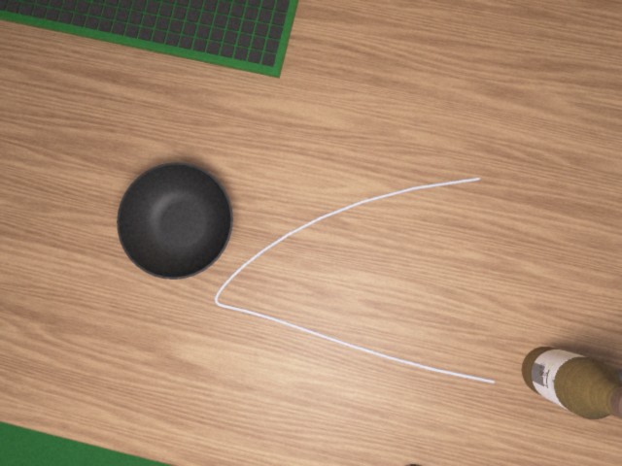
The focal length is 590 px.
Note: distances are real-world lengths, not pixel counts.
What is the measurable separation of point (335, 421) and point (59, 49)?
62.4 centimetres

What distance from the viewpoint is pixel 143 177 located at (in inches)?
29.41

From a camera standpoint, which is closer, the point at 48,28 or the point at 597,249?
the point at 597,249

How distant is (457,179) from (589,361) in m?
0.277

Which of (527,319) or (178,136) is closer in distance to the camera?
(527,319)

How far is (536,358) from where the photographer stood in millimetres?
698

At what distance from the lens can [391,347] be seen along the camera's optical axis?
749 mm

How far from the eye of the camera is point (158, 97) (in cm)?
79.9

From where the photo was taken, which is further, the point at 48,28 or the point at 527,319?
the point at 48,28

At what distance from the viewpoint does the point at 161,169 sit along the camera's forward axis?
2.458 ft

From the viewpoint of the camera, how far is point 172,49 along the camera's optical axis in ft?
2.591

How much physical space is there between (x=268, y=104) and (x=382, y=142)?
6.29 inches

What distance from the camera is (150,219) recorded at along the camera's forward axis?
2.544ft

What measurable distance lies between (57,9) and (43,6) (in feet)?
0.070

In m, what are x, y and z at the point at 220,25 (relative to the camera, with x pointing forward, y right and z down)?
(0.786, -0.121, -0.276)

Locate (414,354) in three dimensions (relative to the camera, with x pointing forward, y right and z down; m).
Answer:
(0.746, 0.131, 0.154)

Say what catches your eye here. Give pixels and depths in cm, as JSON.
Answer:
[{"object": "bowl", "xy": [175, 220], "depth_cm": 77.7}]

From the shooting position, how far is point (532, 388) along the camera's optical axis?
0.718m
